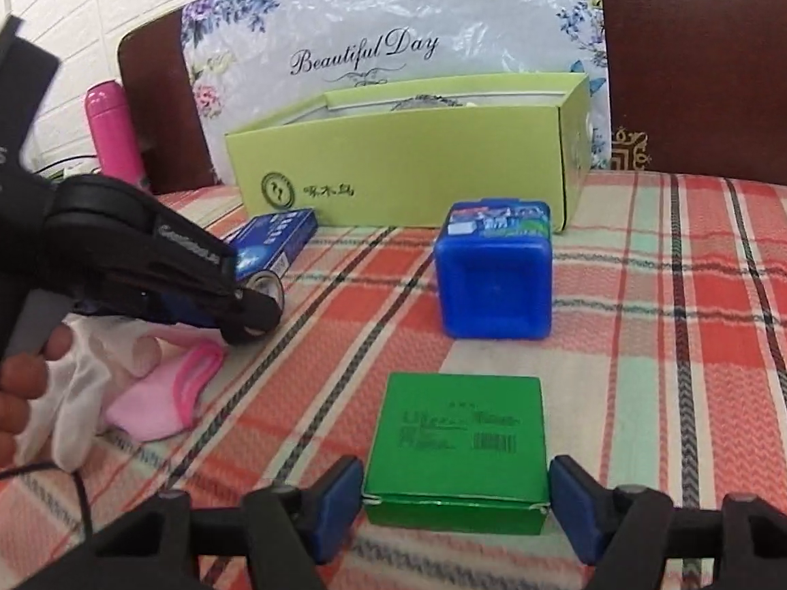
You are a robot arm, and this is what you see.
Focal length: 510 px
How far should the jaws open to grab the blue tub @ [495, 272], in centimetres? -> Best guess: 5.4 cm.
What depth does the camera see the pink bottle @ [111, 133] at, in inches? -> Looks like 20.9 in.
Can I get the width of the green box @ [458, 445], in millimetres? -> 48 mm
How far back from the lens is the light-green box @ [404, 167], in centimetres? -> I'd say 33.8 cm.
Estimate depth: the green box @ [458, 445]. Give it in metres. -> Roughly 0.137 m.
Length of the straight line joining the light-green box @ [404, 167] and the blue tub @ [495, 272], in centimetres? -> 14.9 cm
